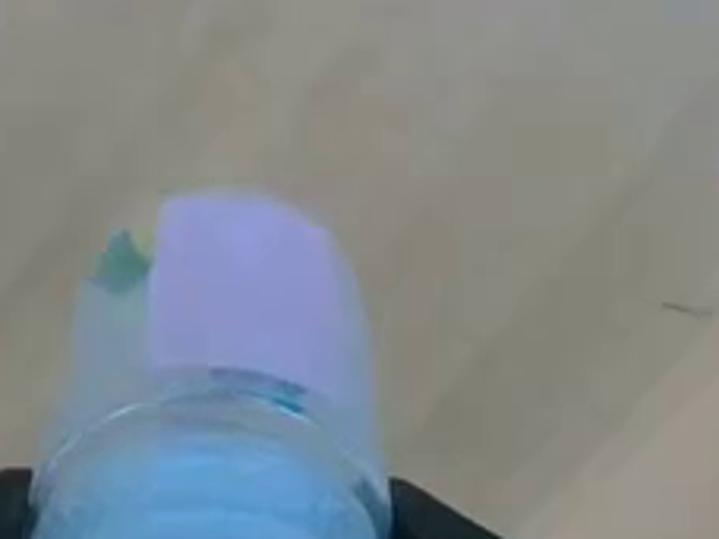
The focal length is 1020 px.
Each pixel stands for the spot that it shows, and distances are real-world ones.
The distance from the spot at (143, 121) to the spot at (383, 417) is 55 millimetres.
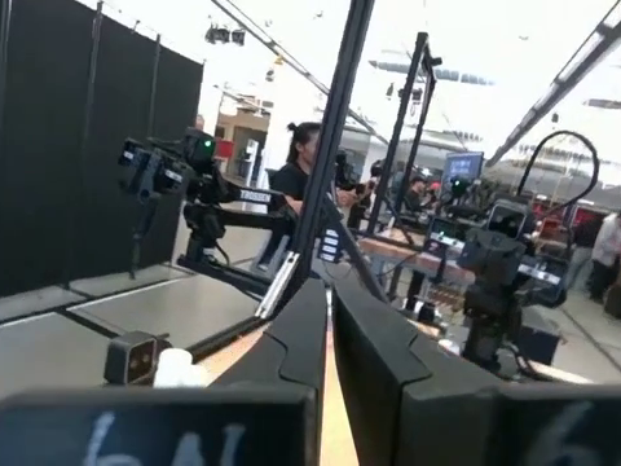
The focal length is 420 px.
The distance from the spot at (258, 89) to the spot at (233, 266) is 3937 millimetres.
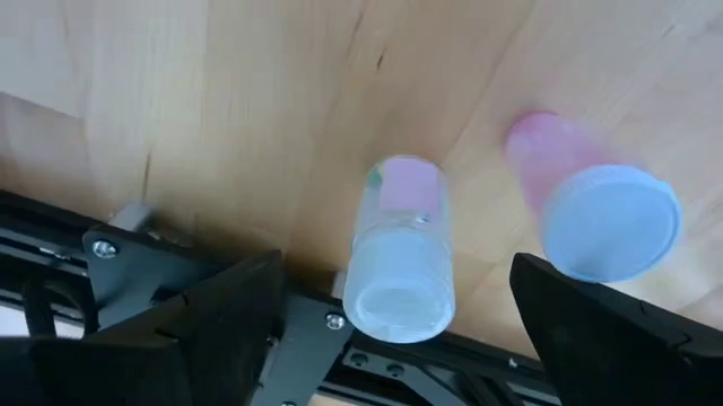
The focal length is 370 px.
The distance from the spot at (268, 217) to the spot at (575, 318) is 130 millimetres.
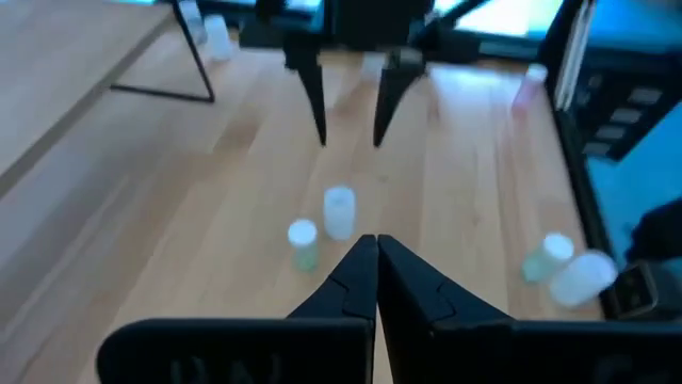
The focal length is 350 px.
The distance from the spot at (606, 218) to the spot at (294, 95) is 457 millimetres.
